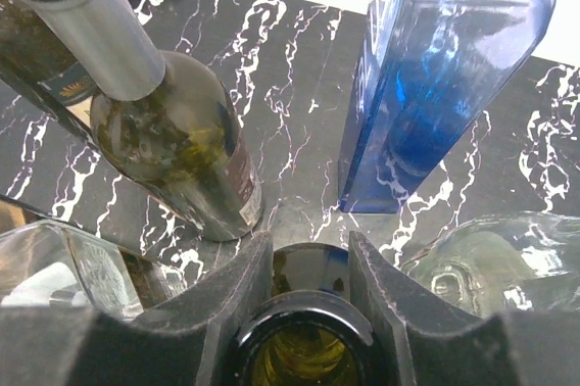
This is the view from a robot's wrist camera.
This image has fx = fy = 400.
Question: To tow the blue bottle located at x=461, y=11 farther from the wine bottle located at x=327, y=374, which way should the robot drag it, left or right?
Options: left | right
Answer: right

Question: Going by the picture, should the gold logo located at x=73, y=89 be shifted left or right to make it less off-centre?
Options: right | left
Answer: right

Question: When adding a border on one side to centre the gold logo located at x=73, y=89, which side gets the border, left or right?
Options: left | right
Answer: left

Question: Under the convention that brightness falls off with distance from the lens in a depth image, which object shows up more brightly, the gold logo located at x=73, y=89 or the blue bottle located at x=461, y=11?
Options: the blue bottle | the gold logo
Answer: the blue bottle

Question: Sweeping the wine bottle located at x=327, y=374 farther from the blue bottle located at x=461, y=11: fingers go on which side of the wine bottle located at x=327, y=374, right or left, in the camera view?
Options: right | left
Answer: right

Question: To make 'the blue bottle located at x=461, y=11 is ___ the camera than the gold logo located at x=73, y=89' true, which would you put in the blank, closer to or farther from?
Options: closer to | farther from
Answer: closer to

